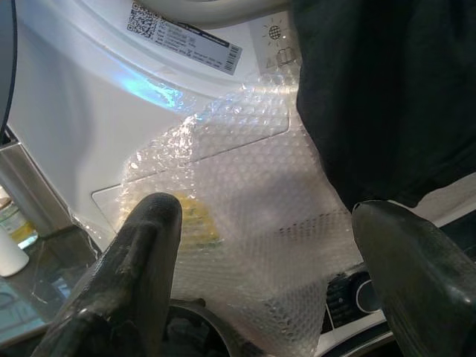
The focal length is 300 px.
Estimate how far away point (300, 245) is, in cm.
30.2
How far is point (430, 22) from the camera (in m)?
0.177
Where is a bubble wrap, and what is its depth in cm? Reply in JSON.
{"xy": [266, 232], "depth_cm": 28.0}
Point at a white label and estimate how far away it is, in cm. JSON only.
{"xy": [179, 37], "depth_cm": 21.9}
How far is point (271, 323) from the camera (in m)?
0.334
